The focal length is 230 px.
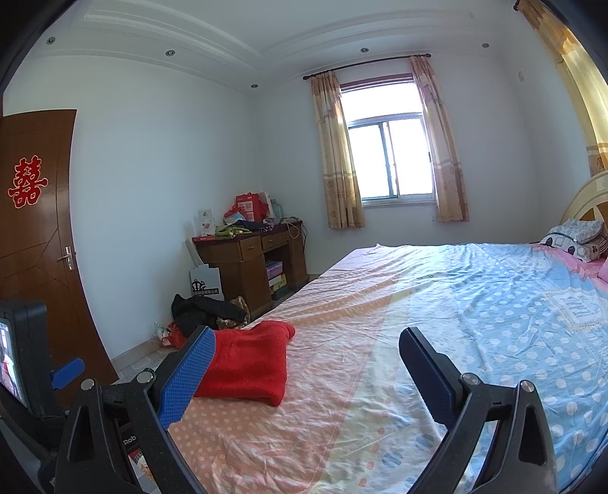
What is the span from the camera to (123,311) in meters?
1.37

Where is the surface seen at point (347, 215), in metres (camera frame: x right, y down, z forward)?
(0.437, -0.492, 2.455)

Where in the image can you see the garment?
(247,359)

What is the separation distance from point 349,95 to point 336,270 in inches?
89.66

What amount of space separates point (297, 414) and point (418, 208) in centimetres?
233.5

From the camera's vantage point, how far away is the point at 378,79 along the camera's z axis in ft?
6.42

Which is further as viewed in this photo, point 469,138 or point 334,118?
point 334,118

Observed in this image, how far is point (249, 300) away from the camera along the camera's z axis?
1.97 meters

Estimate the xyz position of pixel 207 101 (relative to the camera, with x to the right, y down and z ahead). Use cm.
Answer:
(-110.7, -179.1, 200.1)

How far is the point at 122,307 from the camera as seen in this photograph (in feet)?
4.48

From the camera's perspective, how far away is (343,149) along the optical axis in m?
2.29

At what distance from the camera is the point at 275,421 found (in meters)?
0.33

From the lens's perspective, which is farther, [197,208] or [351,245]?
[351,245]

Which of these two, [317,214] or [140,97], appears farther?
[317,214]

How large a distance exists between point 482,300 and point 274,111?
304.2 centimetres

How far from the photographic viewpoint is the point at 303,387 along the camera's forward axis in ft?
1.33

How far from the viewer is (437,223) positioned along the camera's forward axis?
211.7 cm

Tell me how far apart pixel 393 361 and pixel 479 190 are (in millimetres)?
2242
